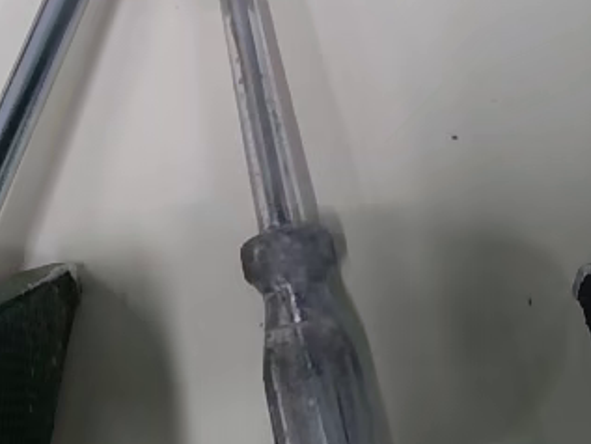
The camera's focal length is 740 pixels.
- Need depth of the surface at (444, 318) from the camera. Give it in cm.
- 10.1 centimetres
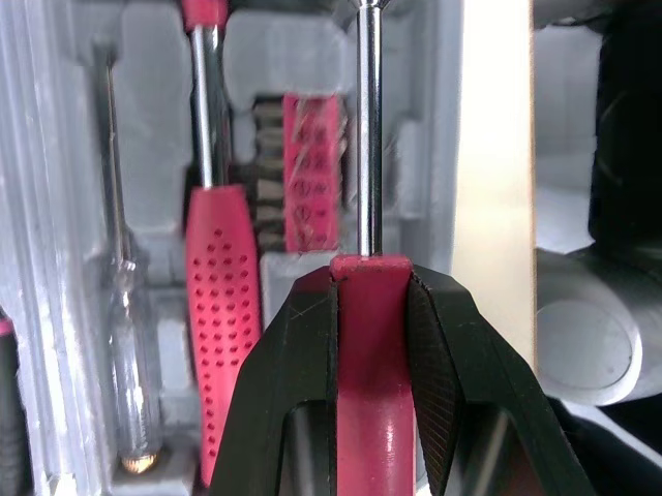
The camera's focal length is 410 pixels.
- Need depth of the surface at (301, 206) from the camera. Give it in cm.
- 12.7 centimetres
